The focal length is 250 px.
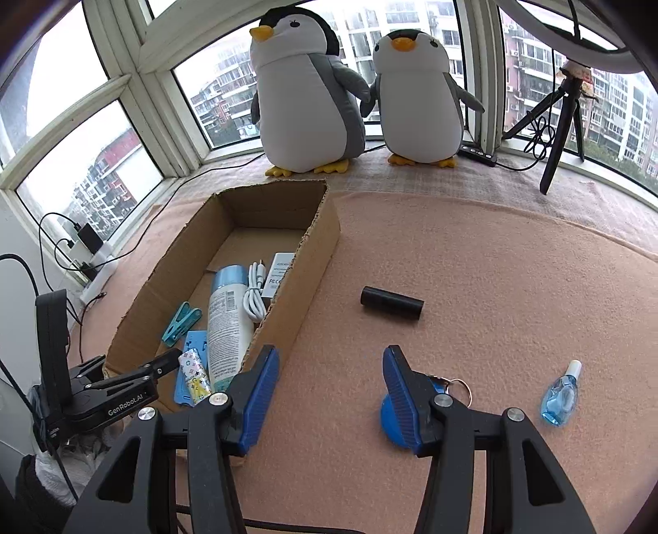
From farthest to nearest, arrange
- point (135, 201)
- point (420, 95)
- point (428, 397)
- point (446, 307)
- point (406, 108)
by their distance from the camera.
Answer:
1. point (135, 201)
2. point (406, 108)
3. point (420, 95)
4. point (446, 307)
5. point (428, 397)

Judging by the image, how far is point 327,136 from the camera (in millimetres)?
331

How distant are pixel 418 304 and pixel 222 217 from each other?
0.263m

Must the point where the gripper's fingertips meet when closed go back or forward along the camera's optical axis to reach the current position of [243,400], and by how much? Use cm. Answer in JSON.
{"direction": "back", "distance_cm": 5.2}

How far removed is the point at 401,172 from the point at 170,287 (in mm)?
343

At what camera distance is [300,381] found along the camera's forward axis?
0.192 metres

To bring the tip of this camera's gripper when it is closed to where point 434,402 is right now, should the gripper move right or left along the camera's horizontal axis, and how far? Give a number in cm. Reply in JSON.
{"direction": "right", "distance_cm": 3.4}

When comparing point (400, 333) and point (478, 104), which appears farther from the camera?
point (478, 104)

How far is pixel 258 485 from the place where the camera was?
14.4 centimetres

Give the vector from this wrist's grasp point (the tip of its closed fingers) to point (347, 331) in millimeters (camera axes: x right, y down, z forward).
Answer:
(13, 2, 80)

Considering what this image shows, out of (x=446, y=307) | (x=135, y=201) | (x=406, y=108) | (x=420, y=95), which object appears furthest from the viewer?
(x=135, y=201)

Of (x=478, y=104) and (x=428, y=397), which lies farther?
(x=478, y=104)

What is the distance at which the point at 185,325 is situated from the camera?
238mm

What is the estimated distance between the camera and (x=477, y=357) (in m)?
0.167

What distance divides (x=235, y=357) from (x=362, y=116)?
364mm

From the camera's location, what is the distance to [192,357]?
19.8cm

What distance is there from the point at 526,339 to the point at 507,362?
0.093 ft

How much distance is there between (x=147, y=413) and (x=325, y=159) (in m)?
0.388

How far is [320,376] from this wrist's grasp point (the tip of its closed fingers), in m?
0.072

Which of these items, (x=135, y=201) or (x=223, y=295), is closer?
(x=223, y=295)

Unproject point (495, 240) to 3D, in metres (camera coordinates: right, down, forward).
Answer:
(0.175, -0.047, 0.225)

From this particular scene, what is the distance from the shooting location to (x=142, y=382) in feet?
0.467

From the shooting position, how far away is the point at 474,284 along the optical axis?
20.3 cm

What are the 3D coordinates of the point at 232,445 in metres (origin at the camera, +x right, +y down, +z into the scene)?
(-0.029, 0.048, 0.061)

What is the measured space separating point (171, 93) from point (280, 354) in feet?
2.244

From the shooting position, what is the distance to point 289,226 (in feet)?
0.972

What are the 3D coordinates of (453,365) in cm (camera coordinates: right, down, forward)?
(9.4, 6.1, 16.9)
